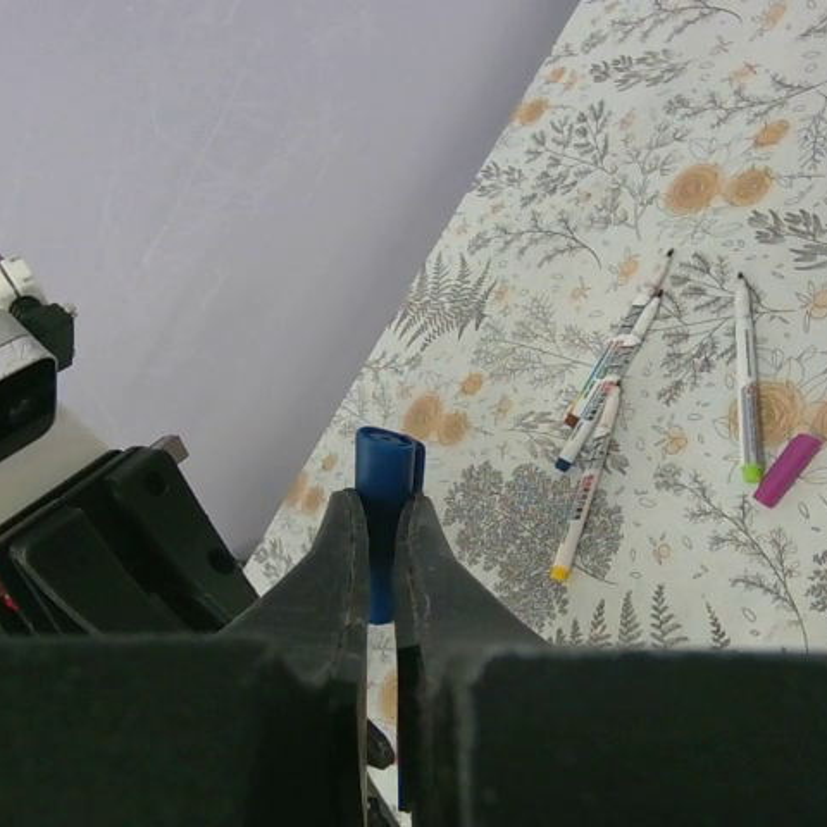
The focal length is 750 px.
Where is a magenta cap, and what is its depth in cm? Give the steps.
Location: (796, 455)
Edge pixels: (760, 502), (812, 436)
Apparent span = sqrt((812 - 760)^2 + (502 - 436)^2) = 84 px
Actual span ≈ 4.2 cm
Depth = focal length * actual span / apparent span = 750 * 4.2 / 84 = 37.5 cm
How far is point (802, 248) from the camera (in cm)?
43.0
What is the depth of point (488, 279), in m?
0.630
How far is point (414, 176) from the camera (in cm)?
72.4
